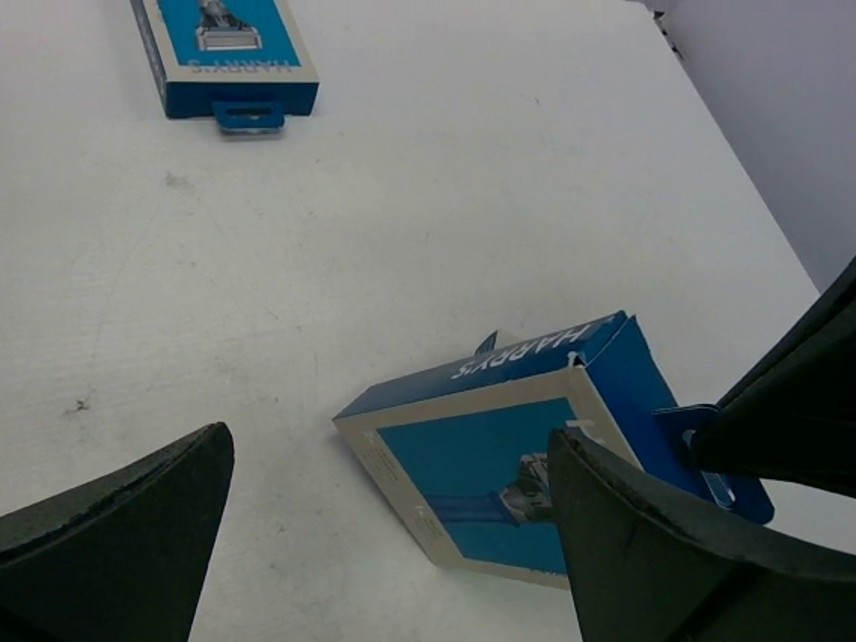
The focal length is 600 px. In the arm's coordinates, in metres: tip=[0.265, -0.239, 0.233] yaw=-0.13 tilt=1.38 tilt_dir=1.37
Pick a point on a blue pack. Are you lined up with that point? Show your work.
Blue pack: at (228, 59)
Going straight down, the gripper lands at: (264, 566)
Gap right in the image ≈ -0.078 m
Gap up in the image ≈ 0.340 m
Image right, in the arm's axes = (cos(yaw), sin(yaw)) = (cos(-0.13), sin(-0.13)) = (0.992, -0.130)
Image up, in the arm's axes = (-sin(yaw), cos(yaw)) = (0.130, 0.992)
Move = gap right × image right + gap up × image up = -0.078 × (0.992, -0.130) + 0.340 × (0.130, 0.992) = (-0.033, 0.347) m
New position = tip + move = (0.265, -0.239) + (-0.033, 0.347) = (0.232, 0.108) m
Length of the move = √((-0.033)² + 0.347²) = 0.349 m
Lined up (within 0.02 m)? 0.349 ≥ 0.02, so no
